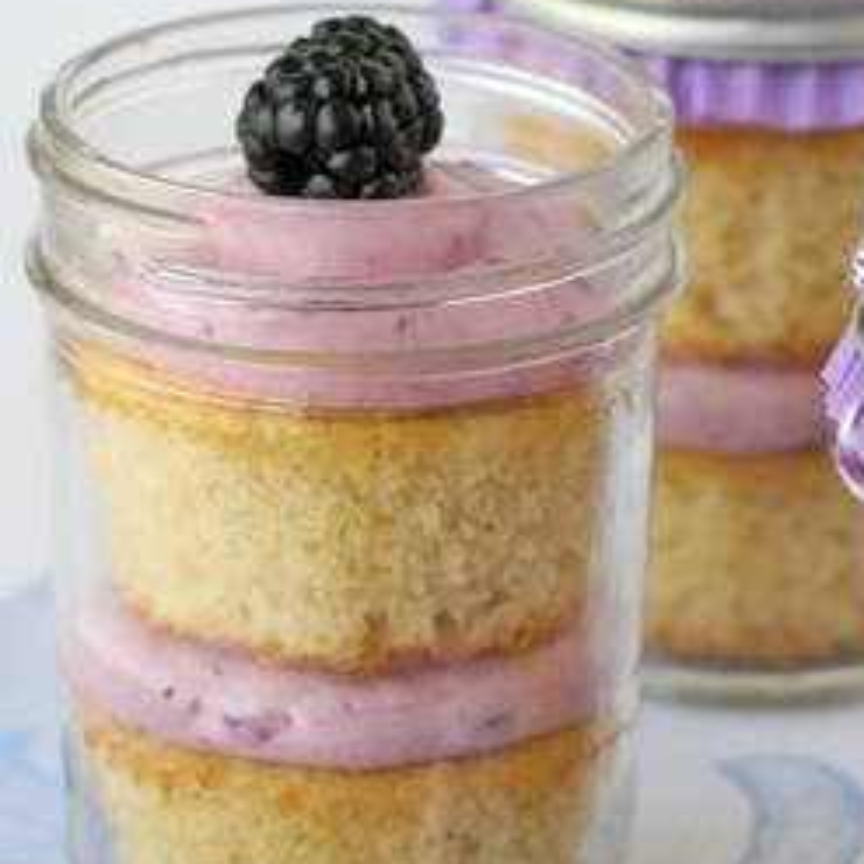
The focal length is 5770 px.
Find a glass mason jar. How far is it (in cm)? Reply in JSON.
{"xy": [351, 529], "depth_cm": 61.6}
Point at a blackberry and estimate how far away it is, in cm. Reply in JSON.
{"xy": [341, 113], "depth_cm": 62.1}
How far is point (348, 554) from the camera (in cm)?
61.7
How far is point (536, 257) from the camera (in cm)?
62.0
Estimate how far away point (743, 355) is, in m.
0.721
